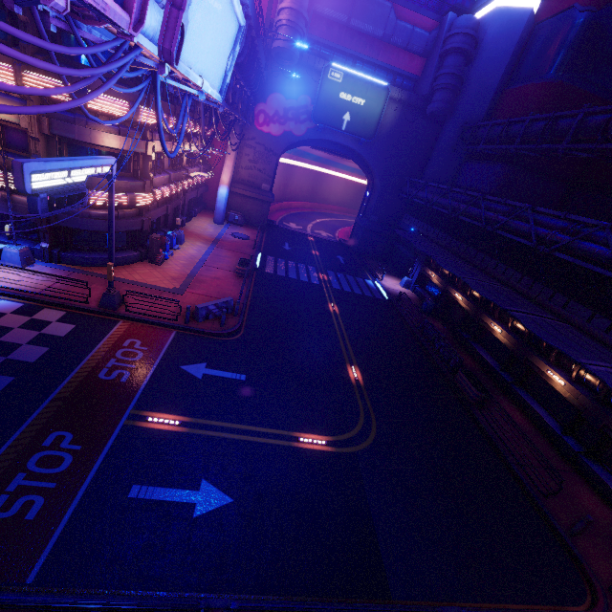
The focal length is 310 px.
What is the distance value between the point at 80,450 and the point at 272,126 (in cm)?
3530

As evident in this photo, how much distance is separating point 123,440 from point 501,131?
35619 mm

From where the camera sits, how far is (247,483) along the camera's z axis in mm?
9914

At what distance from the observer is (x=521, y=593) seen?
9.27m

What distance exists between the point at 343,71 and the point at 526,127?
18658 millimetres

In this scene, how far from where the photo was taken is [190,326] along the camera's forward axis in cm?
1627

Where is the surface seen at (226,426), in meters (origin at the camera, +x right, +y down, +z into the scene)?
(-3.02, 4.58, 11.58)

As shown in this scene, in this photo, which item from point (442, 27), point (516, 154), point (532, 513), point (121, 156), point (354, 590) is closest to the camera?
point (354, 590)

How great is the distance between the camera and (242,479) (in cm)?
998

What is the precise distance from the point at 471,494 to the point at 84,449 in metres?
13.9

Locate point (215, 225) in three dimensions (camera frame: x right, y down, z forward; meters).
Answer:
(-10.20, -9.12, 34.53)

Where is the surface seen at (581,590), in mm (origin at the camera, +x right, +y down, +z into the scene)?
(8875, 9152, 9844)

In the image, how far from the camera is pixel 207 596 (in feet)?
23.9

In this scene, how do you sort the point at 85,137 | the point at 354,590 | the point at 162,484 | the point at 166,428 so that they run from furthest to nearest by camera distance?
the point at 85,137, the point at 166,428, the point at 162,484, the point at 354,590

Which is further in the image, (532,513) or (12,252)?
(12,252)

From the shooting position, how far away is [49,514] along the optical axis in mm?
7801

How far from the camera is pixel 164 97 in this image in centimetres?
2120

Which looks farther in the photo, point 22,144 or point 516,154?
point 516,154

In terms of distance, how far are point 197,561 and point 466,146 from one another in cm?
3900

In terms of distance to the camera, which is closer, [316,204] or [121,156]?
[121,156]

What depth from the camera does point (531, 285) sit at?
19.2 m

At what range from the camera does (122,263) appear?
2006cm

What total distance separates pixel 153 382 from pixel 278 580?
8.24 meters
